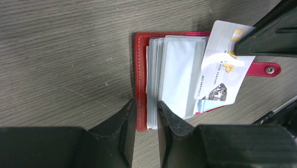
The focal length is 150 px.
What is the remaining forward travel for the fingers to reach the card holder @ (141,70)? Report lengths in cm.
2.2 cm
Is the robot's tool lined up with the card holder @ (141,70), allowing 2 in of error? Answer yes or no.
yes
